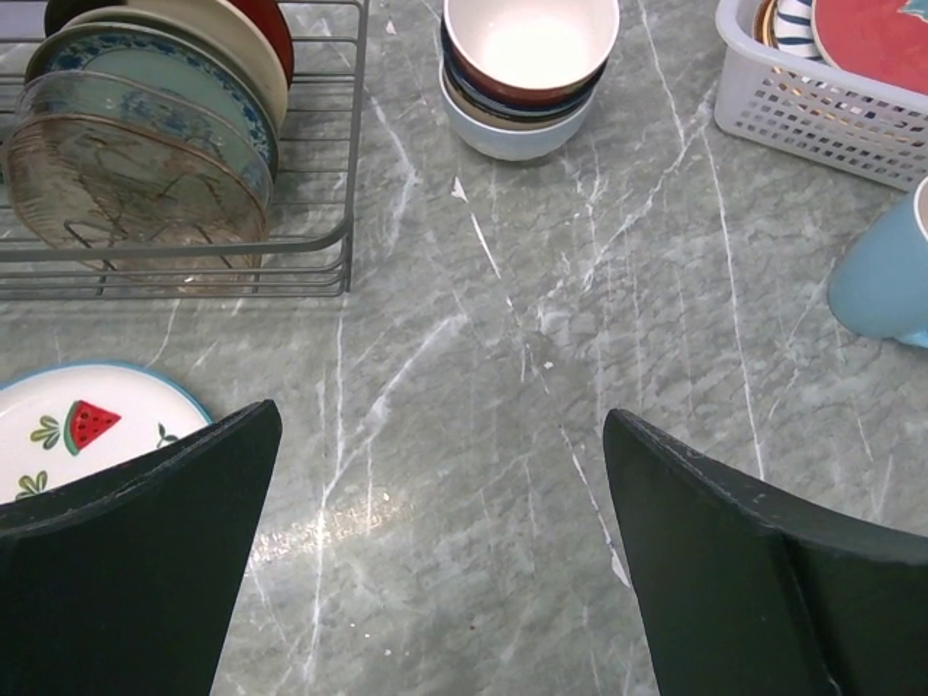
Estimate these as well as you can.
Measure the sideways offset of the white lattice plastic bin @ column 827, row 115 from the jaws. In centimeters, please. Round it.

right by 27 cm

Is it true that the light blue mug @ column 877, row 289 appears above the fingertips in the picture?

yes

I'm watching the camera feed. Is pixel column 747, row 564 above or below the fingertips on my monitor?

below

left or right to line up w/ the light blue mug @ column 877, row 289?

right

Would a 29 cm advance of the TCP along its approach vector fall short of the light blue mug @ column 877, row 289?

no

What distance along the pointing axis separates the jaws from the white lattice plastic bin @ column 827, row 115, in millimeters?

313 mm

